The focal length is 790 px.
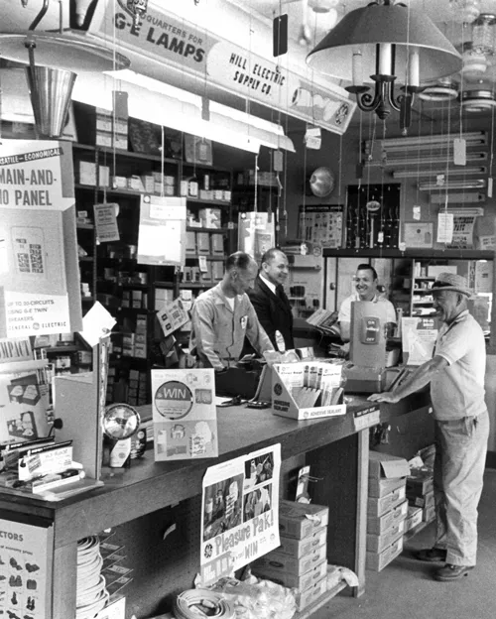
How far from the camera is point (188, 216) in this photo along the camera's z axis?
9.53m

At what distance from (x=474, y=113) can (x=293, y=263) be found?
3.20m

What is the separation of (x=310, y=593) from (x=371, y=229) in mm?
7906

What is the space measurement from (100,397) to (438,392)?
282 centimetres

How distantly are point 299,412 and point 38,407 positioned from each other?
1.55 m

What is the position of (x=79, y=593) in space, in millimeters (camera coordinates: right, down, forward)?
(-561, 948, 2623)

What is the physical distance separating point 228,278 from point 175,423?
3.03 metres

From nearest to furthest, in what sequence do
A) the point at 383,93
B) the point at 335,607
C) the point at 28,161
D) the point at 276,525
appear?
the point at 28,161 → the point at 383,93 → the point at 276,525 → the point at 335,607

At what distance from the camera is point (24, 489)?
2.35 metres

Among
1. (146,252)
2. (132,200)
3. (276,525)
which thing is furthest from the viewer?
(132,200)

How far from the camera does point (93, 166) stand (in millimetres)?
8062

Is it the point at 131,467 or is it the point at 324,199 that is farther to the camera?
the point at 324,199

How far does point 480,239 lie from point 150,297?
177 inches

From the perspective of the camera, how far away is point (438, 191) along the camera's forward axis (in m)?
10.6

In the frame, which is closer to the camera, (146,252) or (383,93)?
(383,93)

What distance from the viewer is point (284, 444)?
3.50m

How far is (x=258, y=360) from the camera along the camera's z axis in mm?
4777

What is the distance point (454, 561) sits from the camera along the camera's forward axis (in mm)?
4672

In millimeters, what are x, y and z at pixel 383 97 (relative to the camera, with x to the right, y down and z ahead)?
(478, -748, 2777)

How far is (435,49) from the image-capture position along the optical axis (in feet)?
8.66

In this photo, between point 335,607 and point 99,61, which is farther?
point 335,607

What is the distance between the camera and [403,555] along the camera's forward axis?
16.5ft

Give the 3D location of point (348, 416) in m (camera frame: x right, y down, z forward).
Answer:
(0.53, 0.56, 4.10)
